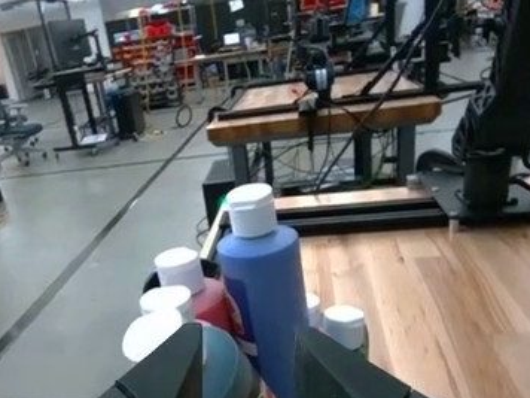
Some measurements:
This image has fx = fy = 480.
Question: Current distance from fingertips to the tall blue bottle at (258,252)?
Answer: 0.169 metres

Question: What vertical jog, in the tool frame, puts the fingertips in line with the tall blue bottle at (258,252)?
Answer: 0.029 metres down

